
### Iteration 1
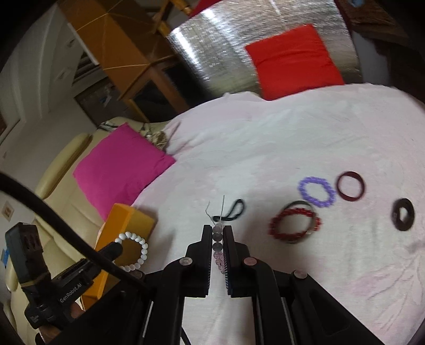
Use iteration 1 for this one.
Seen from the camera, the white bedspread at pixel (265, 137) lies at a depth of 14.7 inches.

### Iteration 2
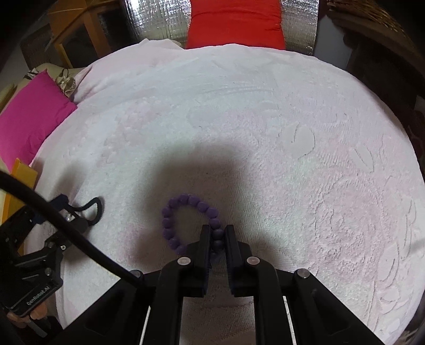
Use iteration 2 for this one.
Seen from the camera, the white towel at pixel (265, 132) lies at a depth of 6.6 inches.

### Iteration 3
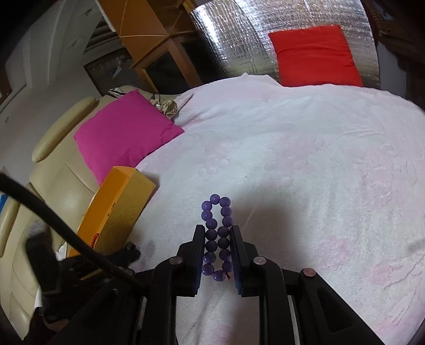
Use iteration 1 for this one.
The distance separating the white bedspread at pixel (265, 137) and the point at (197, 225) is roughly 10.1 inches.
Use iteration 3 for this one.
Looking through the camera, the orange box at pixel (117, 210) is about 10.8 inches away.
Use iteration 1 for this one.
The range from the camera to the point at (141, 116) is 39.9 inches.
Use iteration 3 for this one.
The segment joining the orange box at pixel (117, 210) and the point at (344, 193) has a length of 14.8 inches.
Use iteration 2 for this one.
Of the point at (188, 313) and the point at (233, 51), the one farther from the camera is the point at (233, 51).
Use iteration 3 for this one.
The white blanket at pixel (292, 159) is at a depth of 9.6 inches.
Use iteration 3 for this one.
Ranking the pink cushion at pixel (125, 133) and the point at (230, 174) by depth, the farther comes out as the pink cushion at pixel (125, 133).
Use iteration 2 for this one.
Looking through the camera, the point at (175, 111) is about 7.9 inches away.
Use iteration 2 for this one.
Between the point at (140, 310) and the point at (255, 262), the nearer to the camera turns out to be the point at (140, 310).
